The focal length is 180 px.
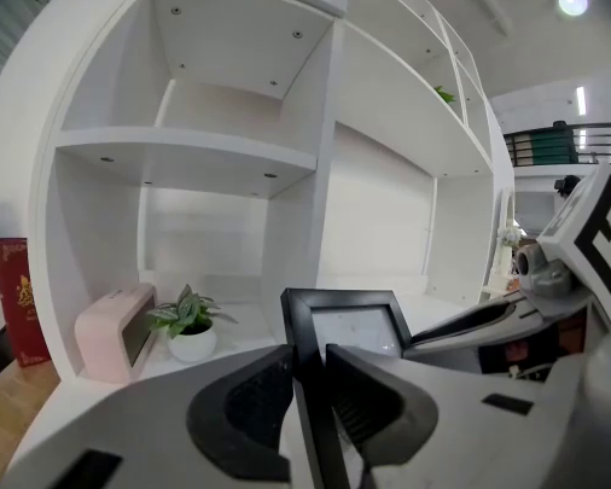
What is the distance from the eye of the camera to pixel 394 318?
0.446 feet

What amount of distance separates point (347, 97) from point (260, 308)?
0.501 m

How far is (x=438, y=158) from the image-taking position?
511mm

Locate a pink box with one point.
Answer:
(115, 332)

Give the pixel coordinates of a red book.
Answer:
[18,301]

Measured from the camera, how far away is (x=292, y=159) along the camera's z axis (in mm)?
161

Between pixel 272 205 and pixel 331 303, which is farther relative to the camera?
pixel 272 205

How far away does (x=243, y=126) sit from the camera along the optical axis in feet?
1.305

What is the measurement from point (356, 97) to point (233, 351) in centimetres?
53.0

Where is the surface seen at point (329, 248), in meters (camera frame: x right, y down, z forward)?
(0.067, 0.010, 0.518)

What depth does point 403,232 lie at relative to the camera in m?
0.634

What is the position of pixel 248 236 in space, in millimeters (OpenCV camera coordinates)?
(-139, -21, 430)

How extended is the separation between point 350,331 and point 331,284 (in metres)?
0.358

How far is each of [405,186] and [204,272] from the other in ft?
2.318

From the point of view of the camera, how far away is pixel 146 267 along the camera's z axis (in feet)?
1.153

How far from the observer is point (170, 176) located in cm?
21.1

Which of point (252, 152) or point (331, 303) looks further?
point (252, 152)

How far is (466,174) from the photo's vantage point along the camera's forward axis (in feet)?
1.791

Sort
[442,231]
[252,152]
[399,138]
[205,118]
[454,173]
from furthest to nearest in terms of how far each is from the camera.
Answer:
[442,231], [454,173], [399,138], [205,118], [252,152]

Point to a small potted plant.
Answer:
(191,326)
